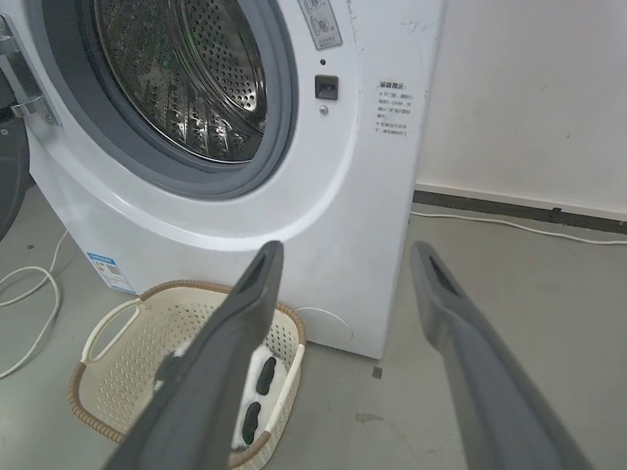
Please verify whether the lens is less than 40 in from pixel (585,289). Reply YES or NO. YES.
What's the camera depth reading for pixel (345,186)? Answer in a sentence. The range from the camera to pixel (345,186) is 13.8 in.
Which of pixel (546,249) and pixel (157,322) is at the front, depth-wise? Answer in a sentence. Pixel (546,249) and pixel (157,322) differ in depth, and the closer of them is pixel (157,322).
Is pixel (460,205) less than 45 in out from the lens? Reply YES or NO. YES.
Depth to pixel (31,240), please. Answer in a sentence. The estimated depth of pixel (31,240) from the camera is 36.2 in.
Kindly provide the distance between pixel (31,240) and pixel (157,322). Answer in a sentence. Taking depth into account, pixel (31,240) and pixel (157,322) are 24.6 in apart.
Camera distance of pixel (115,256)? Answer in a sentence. Pixel (115,256) appears at a camera distance of 24.8 in.
